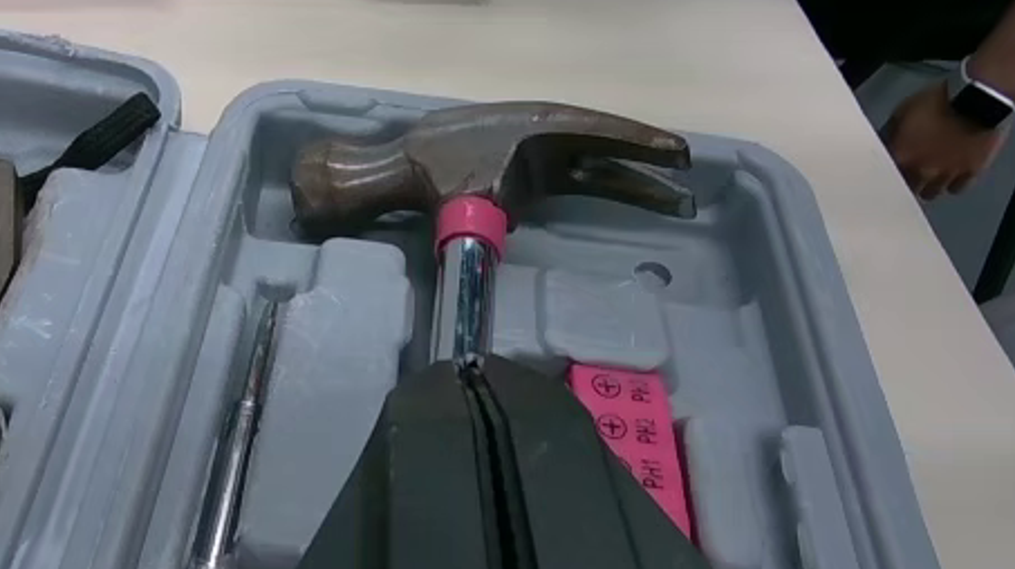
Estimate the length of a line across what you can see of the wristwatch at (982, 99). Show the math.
Physical span ≈ 6.5 cm
Endpoints: (946, 82), (1013, 114)
Apparent span = √((1013 - 946)² + (114 - 82)²) = 74 px
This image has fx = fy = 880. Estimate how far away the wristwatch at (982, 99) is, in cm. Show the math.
Depth = focal length · physical span / apparent span = 880 · 6.5 / 74 = 77.3 cm
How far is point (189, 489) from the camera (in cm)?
12.0
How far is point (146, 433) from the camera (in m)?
0.119
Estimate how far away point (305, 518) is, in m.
0.117
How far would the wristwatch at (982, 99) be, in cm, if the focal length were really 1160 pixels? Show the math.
Depth = focal length · physical span / apparent span = 1160 · 6.5 / 74 = 101.9 cm
